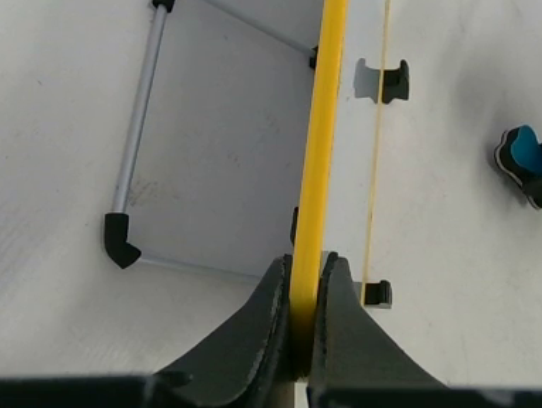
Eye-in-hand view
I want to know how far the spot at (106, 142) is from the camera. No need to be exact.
28 centimeters
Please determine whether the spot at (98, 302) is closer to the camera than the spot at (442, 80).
yes
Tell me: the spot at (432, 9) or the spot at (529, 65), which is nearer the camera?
the spot at (432, 9)
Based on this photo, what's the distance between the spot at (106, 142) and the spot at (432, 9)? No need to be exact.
29 centimeters
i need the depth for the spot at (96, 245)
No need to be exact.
26 centimeters
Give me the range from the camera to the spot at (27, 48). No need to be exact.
26 centimeters
